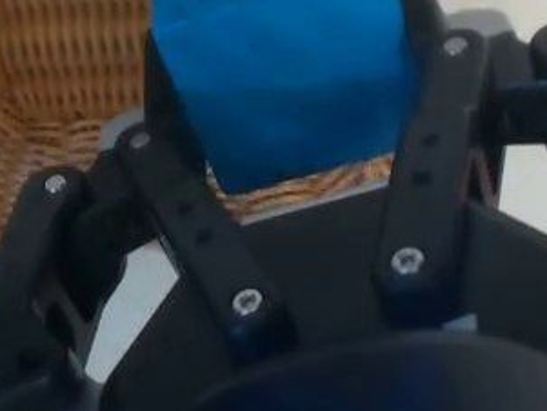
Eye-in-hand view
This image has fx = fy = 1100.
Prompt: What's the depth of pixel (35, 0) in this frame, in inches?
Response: Approx. 16.5 in

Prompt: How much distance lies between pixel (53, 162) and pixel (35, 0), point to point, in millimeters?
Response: Approx. 71 mm

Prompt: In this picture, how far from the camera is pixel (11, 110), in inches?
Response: Approx. 17.9 in

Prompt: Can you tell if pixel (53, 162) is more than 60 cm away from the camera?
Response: No

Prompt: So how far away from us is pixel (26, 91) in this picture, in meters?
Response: Approx. 0.449 m

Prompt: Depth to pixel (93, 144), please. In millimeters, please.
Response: Approx. 454 mm

